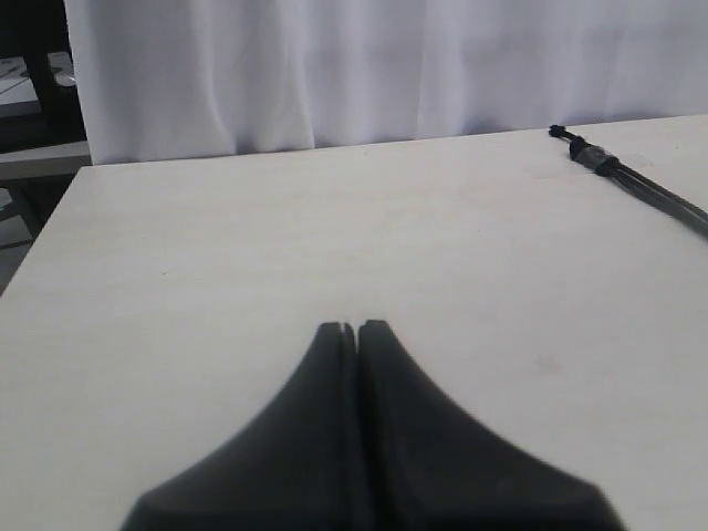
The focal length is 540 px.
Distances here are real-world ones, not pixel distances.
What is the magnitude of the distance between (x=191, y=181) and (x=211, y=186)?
2.6 centimetres

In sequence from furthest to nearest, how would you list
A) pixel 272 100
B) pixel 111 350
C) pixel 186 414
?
pixel 272 100
pixel 111 350
pixel 186 414

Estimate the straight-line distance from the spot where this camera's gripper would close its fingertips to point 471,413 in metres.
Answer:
0.236

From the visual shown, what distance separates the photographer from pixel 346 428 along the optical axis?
80mm

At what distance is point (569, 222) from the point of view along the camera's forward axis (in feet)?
1.663

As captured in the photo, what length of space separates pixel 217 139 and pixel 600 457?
0.495 meters

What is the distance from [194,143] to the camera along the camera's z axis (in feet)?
2.056

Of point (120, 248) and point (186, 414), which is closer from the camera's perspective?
point (186, 414)

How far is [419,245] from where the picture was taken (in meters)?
0.482

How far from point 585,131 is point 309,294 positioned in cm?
44.2

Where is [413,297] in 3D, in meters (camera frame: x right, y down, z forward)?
(0.048, 0.044, 0.425)

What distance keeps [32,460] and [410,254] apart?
0.993ft

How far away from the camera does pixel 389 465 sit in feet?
0.209

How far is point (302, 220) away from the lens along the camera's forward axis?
0.522 meters

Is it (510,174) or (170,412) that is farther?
(510,174)

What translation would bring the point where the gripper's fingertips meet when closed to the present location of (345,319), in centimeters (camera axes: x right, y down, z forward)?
(-0.6, 2.6, 28.5)

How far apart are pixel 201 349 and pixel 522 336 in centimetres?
22.6

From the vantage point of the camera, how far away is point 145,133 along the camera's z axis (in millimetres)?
614

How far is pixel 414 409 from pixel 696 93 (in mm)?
774

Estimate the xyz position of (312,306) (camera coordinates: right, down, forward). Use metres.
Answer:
(-0.030, 0.051, 0.417)

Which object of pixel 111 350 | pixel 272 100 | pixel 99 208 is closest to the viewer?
pixel 111 350

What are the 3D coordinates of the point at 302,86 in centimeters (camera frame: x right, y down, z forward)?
(-5.5, -17.2, 60.9)

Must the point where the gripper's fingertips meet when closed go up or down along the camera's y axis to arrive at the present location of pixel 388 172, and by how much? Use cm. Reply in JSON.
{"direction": "up", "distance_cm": 10.8}

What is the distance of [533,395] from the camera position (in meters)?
0.343

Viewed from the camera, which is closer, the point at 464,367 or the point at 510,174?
the point at 464,367

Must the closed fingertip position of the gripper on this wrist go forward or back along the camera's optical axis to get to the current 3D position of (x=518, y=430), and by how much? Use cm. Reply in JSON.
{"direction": "forward", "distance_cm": 20.2}

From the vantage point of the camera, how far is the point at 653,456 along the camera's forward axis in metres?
0.306
